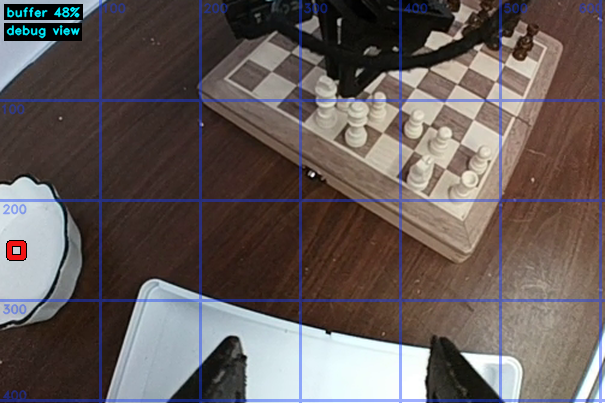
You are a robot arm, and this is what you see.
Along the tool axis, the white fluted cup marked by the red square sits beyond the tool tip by 16.4cm.
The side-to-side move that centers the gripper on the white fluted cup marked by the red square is 30.4cm left.
